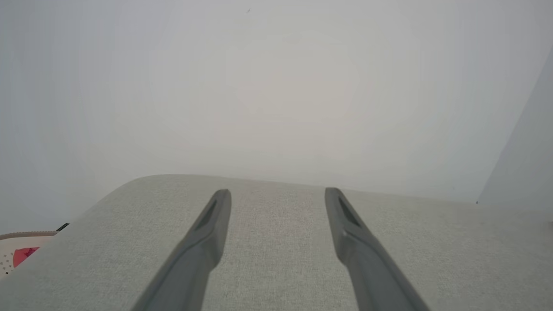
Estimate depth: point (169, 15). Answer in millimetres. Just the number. 476
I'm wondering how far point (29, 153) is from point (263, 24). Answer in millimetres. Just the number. 705
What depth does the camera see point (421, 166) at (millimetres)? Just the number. 621
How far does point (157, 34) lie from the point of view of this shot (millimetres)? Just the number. 494
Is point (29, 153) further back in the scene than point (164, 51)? Yes.
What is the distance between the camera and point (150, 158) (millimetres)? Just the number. 625
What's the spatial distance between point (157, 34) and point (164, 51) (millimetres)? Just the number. 35
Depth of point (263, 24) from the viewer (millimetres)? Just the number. 484
